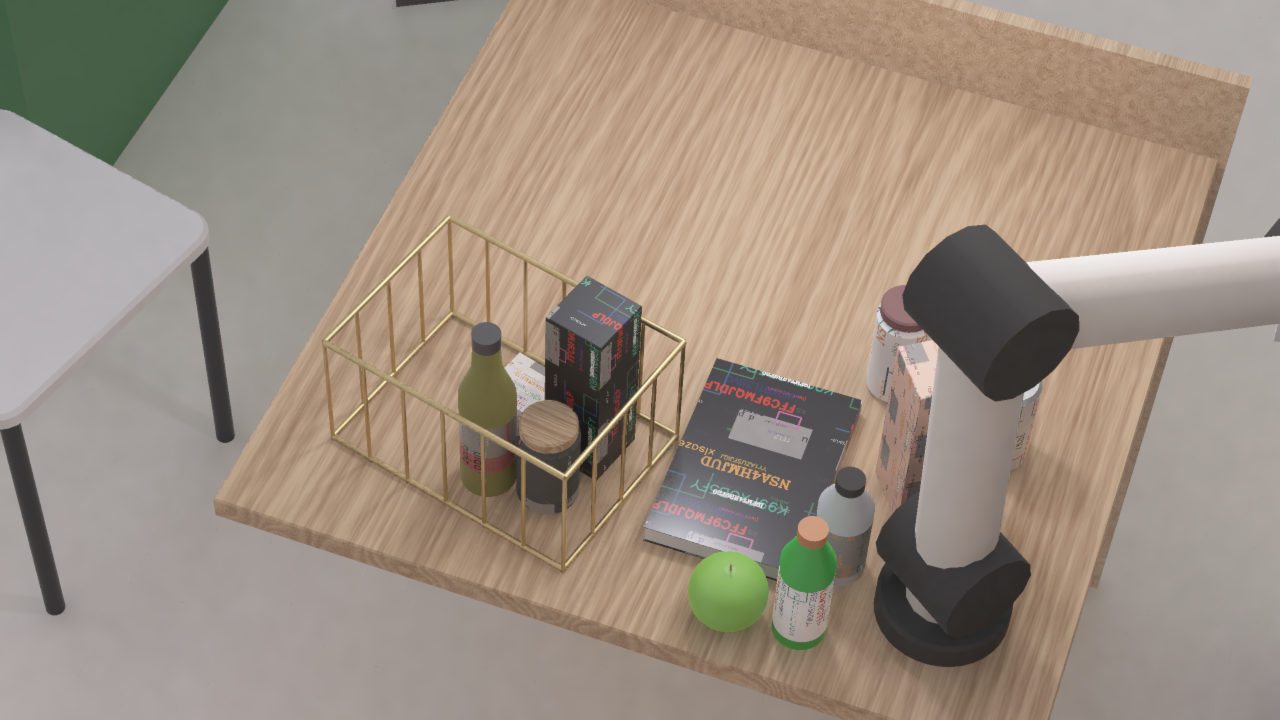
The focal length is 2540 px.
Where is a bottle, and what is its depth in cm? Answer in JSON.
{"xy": [804, 586], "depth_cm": 247.9}
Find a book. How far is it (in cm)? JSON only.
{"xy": [751, 465], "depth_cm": 268.3}
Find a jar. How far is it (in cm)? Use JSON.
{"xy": [552, 446], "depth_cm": 257.1}
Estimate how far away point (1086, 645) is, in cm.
365.2
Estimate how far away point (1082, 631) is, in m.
3.667
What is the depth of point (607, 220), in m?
2.933
